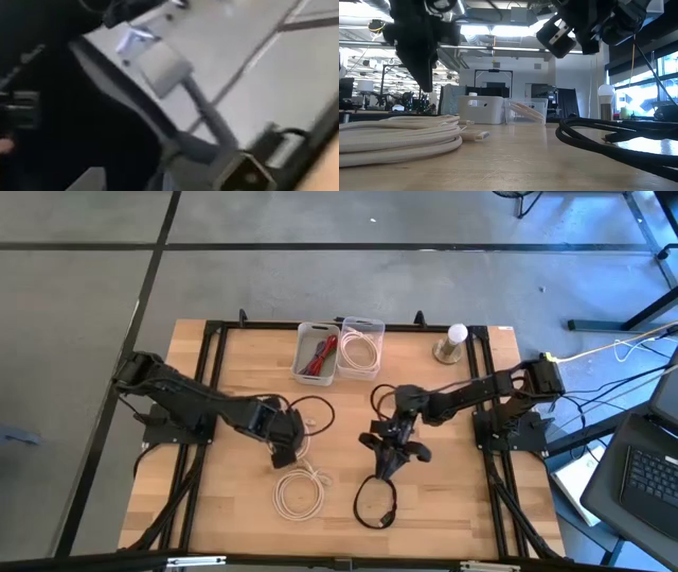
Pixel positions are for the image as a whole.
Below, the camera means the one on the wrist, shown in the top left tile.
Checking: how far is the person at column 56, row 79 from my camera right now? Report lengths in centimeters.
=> 78.5 cm
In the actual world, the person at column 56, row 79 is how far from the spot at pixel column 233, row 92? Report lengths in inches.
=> 66.7 in
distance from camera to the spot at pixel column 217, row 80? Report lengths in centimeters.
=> 261.9 cm
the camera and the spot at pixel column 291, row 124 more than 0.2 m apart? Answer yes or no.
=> Yes
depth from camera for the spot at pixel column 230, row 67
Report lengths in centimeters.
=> 262.0 cm
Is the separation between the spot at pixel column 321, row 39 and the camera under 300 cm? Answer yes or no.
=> Yes
